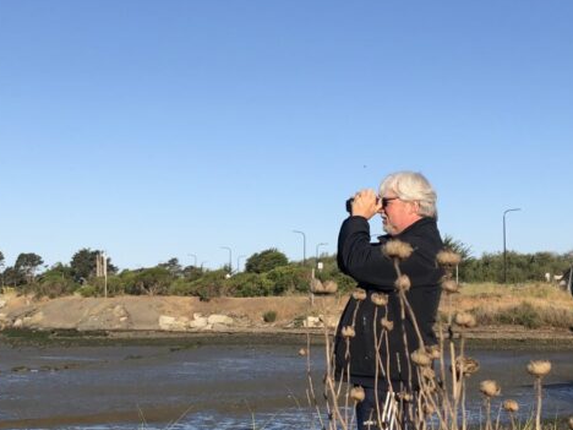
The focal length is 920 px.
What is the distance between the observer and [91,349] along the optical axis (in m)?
29.5

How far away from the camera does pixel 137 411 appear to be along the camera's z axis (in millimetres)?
15550

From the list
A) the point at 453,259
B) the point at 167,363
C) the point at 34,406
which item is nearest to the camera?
the point at 453,259

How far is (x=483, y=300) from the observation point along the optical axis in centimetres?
3717

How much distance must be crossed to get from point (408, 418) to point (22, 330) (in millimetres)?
36803

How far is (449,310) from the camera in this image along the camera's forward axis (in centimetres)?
273

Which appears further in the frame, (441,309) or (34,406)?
(34,406)

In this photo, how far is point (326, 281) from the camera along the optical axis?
7.82ft

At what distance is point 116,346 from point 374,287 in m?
28.5

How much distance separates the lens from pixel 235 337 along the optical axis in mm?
34294

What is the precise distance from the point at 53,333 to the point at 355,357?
1311 inches

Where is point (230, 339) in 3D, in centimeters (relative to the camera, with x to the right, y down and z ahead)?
(-203, 458, 3351)

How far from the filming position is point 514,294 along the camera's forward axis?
39318mm

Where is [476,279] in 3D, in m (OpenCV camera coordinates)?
(11.38, 3.90, 54.71)

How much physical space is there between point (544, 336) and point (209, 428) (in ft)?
74.9

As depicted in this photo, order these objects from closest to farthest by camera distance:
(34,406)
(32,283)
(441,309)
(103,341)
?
(441,309) < (34,406) < (103,341) < (32,283)

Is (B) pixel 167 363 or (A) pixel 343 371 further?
(B) pixel 167 363

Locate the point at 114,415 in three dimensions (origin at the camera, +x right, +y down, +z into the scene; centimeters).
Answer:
(-277, 324, 1472)

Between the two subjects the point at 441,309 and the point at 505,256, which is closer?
the point at 441,309

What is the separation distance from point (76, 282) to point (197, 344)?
24.0 metres

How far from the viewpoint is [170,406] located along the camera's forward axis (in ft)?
52.5

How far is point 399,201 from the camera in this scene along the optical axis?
3.94 metres

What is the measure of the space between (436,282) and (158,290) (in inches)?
1606
